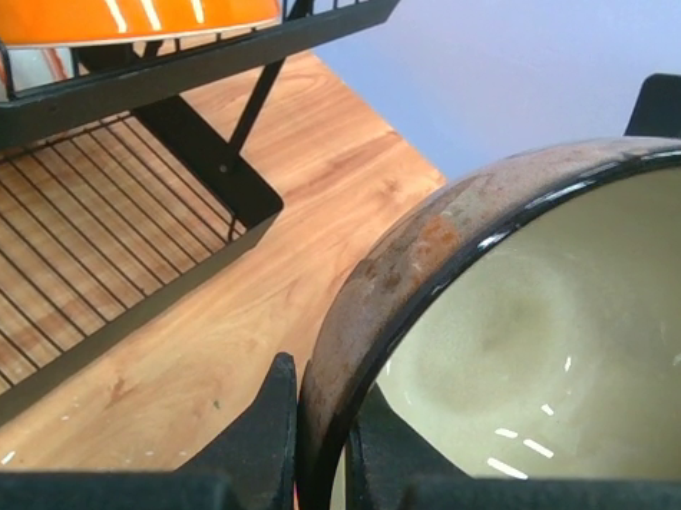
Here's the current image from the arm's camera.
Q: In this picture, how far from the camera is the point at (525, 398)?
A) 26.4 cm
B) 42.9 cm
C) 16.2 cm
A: C)
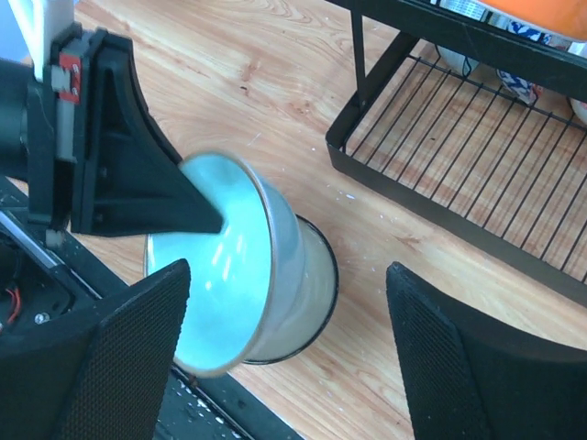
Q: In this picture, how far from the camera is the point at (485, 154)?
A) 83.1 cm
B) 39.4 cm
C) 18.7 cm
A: B)
